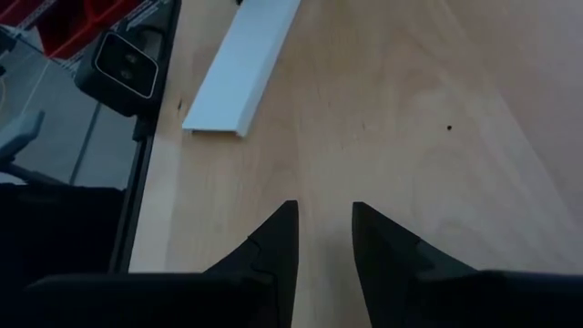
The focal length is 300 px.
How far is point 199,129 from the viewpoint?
0.603 ft

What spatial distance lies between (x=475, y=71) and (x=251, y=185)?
112 mm

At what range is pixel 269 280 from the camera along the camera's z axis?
56mm

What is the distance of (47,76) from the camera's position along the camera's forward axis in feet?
9.11

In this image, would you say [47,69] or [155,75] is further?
[47,69]

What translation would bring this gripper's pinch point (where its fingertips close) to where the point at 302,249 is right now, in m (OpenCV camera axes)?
(-0.007, 0.016, 0.013)

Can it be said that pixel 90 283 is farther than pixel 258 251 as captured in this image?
No

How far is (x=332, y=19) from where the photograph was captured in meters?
0.18

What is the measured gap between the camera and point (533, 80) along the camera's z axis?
0.11 m

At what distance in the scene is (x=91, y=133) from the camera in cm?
185.0

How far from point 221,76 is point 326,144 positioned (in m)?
0.10

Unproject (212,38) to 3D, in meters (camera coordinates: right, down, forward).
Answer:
(-0.066, -0.105, 0.243)

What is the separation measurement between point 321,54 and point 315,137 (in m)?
0.06

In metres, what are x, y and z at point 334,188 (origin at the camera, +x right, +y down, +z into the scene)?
(0.018, 0.010, 0.128)

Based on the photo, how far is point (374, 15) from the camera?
0.532 ft

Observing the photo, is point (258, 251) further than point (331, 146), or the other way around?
point (331, 146)

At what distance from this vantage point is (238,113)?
0.17 meters

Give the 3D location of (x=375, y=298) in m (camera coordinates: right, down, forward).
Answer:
(0.022, 0.036, 0.080)

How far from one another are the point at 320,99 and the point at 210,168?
0.07 metres

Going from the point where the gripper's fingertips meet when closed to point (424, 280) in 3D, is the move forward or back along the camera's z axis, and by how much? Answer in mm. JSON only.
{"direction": "back", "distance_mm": 52}

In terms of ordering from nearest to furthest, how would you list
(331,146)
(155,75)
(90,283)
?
(90,283) < (331,146) < (155,75)

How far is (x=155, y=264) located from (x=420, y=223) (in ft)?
0.45

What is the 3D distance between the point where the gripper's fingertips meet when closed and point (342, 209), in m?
0.02

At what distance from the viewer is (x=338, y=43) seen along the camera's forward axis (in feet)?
0.55

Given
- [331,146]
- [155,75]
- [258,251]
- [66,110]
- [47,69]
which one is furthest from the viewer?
[47,69]

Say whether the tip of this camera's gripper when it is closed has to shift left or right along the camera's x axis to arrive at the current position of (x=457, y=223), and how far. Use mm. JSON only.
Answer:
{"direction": "right", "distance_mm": 45}

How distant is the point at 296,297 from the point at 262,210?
0.142 ft
